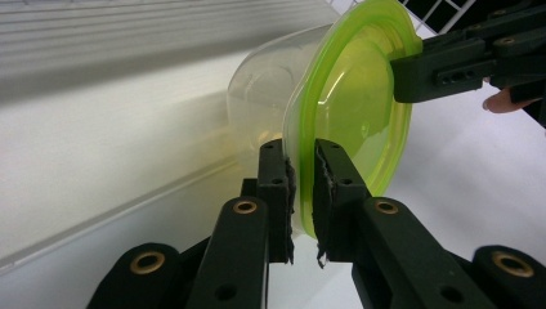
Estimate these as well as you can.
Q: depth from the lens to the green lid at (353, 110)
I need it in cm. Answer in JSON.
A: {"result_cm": 13.7}
